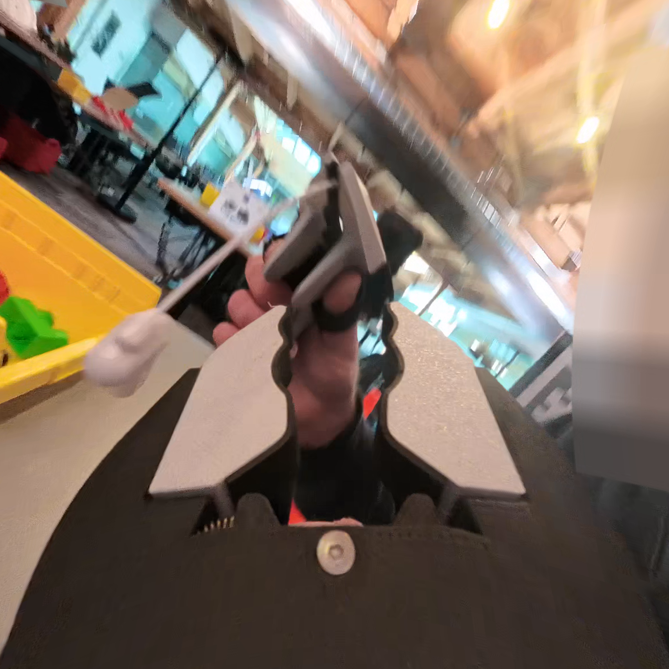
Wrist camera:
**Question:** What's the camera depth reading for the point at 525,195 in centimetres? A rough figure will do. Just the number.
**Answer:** 381

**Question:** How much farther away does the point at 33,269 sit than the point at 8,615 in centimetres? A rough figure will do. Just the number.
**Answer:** 21

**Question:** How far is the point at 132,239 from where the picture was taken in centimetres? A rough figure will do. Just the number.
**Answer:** 292

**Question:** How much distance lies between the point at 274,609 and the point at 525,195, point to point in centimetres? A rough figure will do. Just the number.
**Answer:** 477

